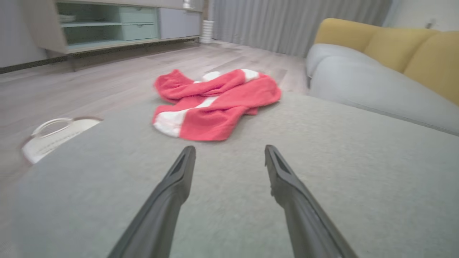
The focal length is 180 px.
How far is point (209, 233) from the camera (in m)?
0.151
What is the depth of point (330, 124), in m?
0.299
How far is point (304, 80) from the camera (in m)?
1.935
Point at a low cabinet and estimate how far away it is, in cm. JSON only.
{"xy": [107, 25], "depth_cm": 155.0}
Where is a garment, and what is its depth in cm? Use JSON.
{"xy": [215, 104], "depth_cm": 26.1}
